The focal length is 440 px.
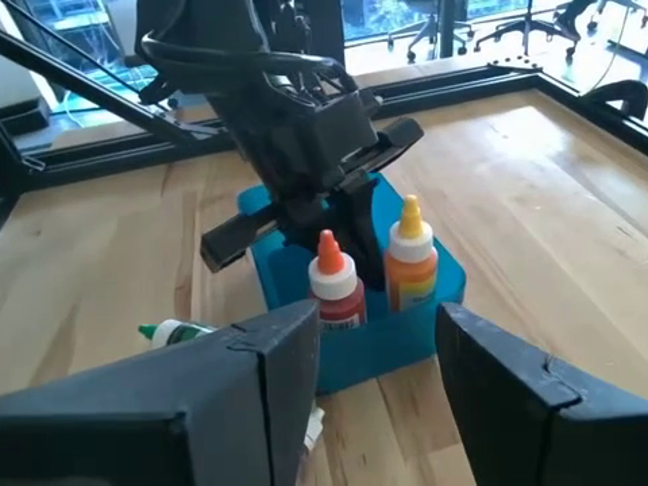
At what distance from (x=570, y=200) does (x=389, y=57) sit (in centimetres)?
314.7

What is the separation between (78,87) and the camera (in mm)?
516

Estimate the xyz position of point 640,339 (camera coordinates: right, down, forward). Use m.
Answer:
(0.223, 0.068, 0.298)

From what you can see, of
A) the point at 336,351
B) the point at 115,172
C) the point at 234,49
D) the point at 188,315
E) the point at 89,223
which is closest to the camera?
the point at 234,49

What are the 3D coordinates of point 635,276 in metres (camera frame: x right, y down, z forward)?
(0.252, 0.027, 0.341)

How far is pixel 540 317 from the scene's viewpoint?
32.4 centimetres

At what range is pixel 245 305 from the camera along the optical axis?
0.374m

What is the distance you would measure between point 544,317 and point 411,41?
3446 millimetres

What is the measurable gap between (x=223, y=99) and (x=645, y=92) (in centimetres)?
53.0

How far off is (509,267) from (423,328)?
13.0cm

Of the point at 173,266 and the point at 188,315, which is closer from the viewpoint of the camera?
the point at 188,315

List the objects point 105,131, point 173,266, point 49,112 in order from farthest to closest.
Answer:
1. point 49,112
2. point 105,131
3. point 173,266

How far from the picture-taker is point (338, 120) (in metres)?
0.256

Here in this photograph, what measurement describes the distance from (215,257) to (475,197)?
291mm

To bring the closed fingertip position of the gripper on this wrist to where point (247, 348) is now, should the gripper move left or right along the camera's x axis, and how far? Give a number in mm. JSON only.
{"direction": "left", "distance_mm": 27}

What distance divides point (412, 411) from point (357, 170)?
0.549 ft

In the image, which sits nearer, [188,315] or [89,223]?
[188,315]

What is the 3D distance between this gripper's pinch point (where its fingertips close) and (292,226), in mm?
190

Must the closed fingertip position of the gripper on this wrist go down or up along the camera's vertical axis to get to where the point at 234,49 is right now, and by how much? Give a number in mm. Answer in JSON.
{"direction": "up", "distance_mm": 121}

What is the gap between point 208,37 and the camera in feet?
0.753

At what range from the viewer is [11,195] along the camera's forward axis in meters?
0.564

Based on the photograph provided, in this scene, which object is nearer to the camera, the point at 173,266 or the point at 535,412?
the point at 535,412

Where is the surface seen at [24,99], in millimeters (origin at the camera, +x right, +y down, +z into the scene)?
(-1969, -948, 2949)

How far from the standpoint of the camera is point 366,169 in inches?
12.64

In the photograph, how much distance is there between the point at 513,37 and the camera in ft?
10.576

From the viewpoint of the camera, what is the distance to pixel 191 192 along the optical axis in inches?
20.73

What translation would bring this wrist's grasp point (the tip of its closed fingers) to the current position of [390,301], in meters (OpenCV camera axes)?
(0.030, 0.021, 0.184)
